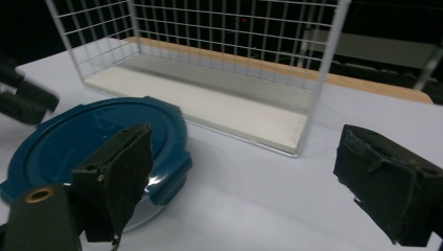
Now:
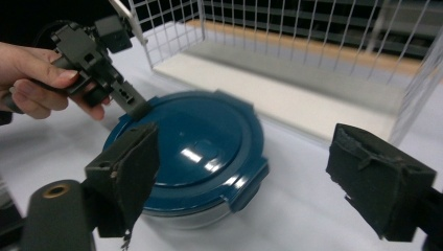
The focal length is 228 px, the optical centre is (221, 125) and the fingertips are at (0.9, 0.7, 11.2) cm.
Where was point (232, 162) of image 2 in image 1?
[155, 158]
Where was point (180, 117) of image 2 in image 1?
[104, 122]
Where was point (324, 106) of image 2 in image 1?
[250, 109]
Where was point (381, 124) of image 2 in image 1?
[297, 122]
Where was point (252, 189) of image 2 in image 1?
[175, 182]
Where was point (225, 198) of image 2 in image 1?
[148, 191]
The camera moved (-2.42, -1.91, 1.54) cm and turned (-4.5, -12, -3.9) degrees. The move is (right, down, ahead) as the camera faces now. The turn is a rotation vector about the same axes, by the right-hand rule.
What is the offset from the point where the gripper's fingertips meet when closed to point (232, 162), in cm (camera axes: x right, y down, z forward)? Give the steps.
Match in image 1: (155, 158)
Lens distortion: small
Corrected for the turn = (155, 158) rotated by (4.5, 12, 3.9) degrees = (203, 136)
Parallax in x = 203 − 232 = -29 px
Pixels from centre = 203 − 221 = -18 px
Depth = (focal length × move right − pixels from centre × move ahead) ÷ parallax = (228 × (-2.42) − (-18) × 1.54) ÷ (-29) = (-551.76 − (-27.72)) ÷ (-29) = -524.04 ÷ (-29) = 18.1 cm
Right of the camera = (x − centre x) × depth ÷ focal length = (232 − 221) × 18.1 ÷ 228 = 0.9 cm
Down from the camera = (y − centre y) × depth ÷ focal length = (162 − 125) × 18.1 ÷ 228 = 2.9 cm
Offset = (right, down, depth) − fingertips = (0.9, 2.9, 18.1) − (0.9, 0.7, 11.2) = (0.0, 2.2, 6.9) cm
Between the fingers? no
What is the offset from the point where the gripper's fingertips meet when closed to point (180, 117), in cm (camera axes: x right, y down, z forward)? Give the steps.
Match in image 1: (104, 122)
Lens distortion: small
Corrected for the turn = (104, 122) rotated by (4.5, 12, 3.9) degrees = (160, 99)
Parallax in x = 160 − 180 = -20 px
Pixels from centre = 160 − 221 = -61 px
Depth = (focal length × move right − pixels from centre × move ahead) ÷ parallax = (228 × (-2.42) − (-61) × 1.54) ÷ (-20) = (-551.76 − (-93.94)) ÷ (-20) = -457.82 ÷ (-20) = 22.9 cm
Right of the camera = (x − centre x) × depth ÷ focal length = (180 − 221) × 22.9 ÷ 228 = -4.1 cm
Down from the camera = (y − centre y) × depth ÷ focal length = (117 − 125) × 22.9 ÷ 228 = -0.8 cm
Offset = (right, down, depth) − fingertips = (-4.1, -0.8, 22.9) − (0.9, 0.7, 11.2) = (-5.0, -1.5, 11.7) cm
Between the fingers? no
